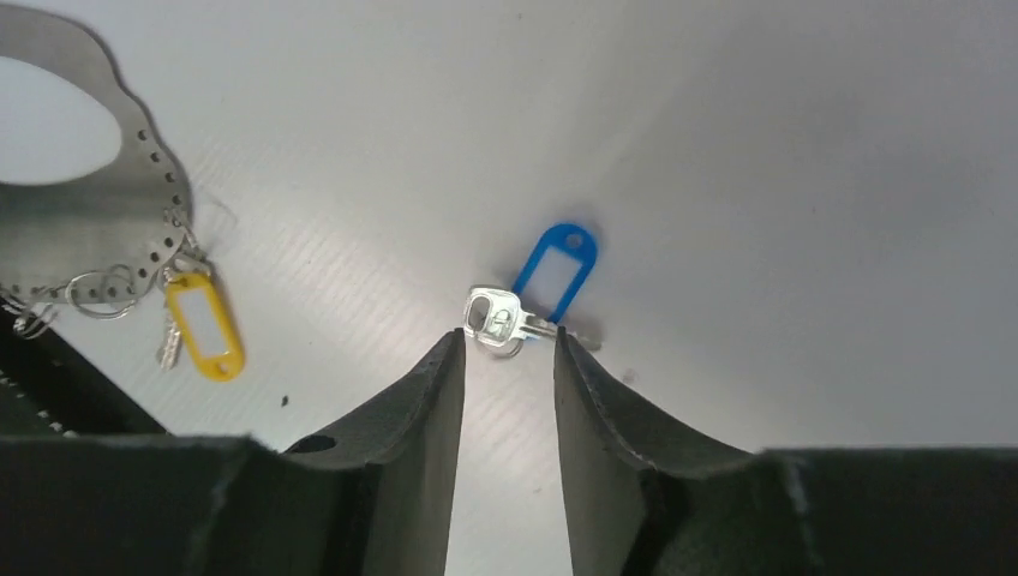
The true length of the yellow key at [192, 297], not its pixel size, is 48 millimetres.
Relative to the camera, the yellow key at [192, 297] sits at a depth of 214 millimetres.
